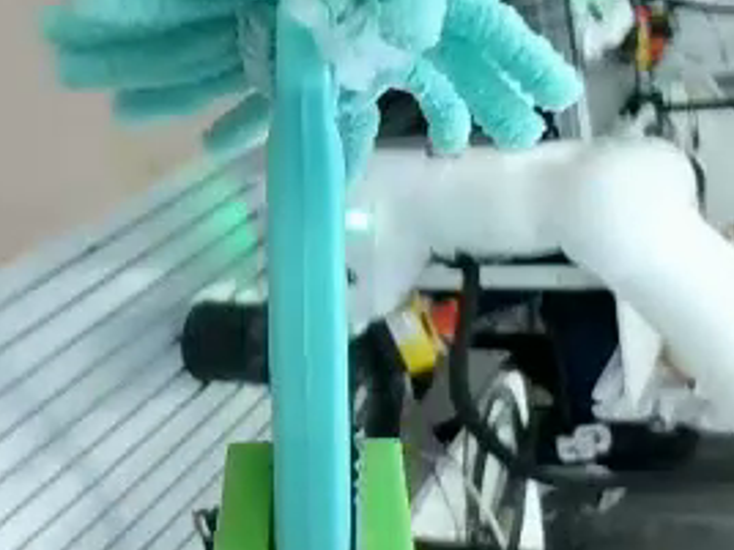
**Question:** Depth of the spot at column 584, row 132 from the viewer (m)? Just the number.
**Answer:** 2.077

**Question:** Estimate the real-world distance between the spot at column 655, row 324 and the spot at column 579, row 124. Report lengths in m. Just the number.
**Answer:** 1.232

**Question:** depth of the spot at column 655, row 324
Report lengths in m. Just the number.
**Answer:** 0.908

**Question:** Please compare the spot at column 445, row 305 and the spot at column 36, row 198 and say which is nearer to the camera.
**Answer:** spot at column 36, row 198

